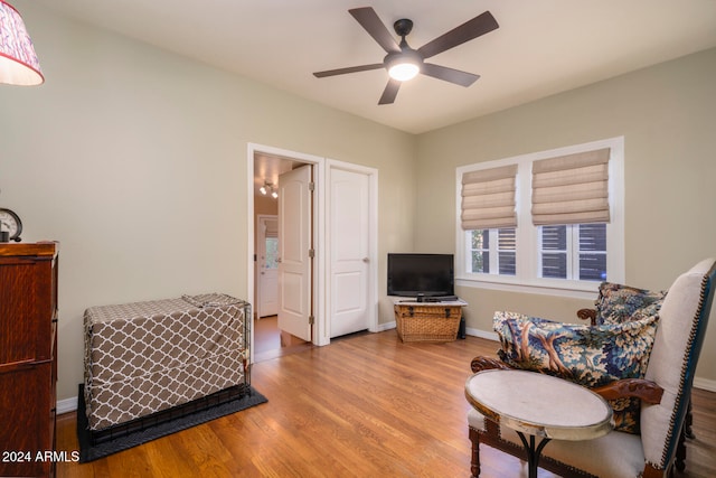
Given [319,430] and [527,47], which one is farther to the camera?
[527,47]

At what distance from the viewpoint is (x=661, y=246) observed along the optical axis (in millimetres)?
3057

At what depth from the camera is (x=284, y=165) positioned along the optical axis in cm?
469

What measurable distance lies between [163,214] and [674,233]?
441cm

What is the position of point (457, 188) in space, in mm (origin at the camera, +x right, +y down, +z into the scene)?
(1336, -680, 4582)

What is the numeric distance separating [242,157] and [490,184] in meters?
2.92

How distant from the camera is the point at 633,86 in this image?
3.21m

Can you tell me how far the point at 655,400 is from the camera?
1170 mm

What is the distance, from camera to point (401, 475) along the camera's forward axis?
1764 mm

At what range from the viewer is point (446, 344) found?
4.04 metres

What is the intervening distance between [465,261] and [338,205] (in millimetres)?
1851

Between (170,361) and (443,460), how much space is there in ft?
5.96

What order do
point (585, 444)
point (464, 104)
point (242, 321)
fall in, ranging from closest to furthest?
1. point (585, 444)
2. point (242, 321)
3. point (464, 104)

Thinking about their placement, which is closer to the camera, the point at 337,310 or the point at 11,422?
the point at 11,422

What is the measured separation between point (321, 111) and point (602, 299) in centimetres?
330

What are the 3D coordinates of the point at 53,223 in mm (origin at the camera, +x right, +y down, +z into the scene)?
(-2119, -109, 2359)

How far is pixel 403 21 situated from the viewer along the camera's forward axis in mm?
2410

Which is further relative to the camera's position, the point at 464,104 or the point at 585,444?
the point at 464,104

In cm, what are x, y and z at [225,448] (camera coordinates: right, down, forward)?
(-78, 123, 199)

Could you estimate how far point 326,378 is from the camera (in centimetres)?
299

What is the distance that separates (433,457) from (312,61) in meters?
3.13

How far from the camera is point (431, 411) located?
2.41 m

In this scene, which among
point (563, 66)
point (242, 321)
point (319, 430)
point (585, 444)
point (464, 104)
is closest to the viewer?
point (585, 444)
